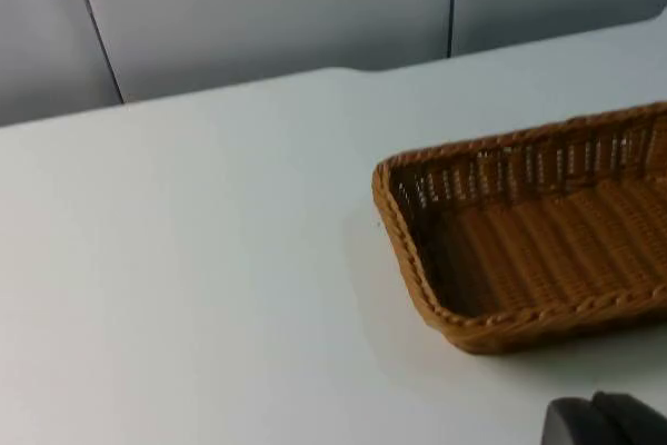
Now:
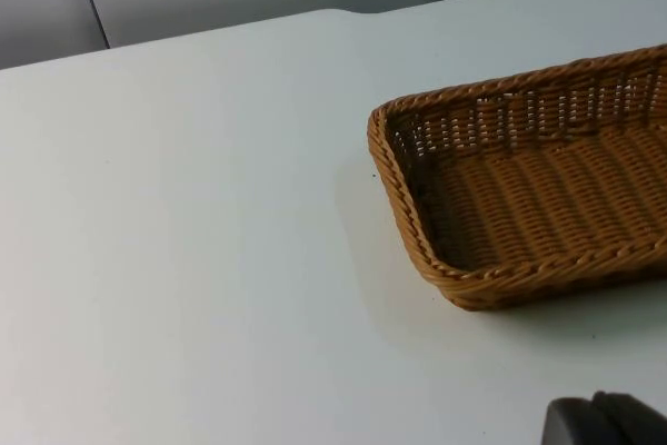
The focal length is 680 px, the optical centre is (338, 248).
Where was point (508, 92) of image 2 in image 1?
[507, 147]
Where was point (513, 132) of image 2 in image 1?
[512, 185]
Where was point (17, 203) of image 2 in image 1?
[33, 252]
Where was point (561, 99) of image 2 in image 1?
[559, 153]
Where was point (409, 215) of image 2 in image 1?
[413, 263]
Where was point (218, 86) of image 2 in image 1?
[228, 140]
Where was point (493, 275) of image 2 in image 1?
[495, 321]
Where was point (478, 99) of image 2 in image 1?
[478, 153]
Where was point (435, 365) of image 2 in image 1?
[440, 411]
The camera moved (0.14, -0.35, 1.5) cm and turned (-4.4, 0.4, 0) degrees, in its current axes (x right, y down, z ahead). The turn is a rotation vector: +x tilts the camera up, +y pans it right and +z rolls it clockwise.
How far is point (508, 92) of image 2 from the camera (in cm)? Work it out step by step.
Match in image 1: (507, 147)
Lens distortion: small
Without the rotation = (507, 147) rotated by (4.4, -0.4, 0) degrees = (504, 93)
Shift in x = 504 − 508 = -4 px, too small to triangulate
Depth ≈ 54.7 cm
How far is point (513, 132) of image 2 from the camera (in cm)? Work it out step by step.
Match in image 1: (512, 185)
Lens distortion: small
Without the rotation = (512, 185) rotated by (4.4, -0.4, 0) degrees = (509, 132)
Shift in x = 509 − 513 = -4 px, too small to triangulate
Depth ≈ 56.6 cm
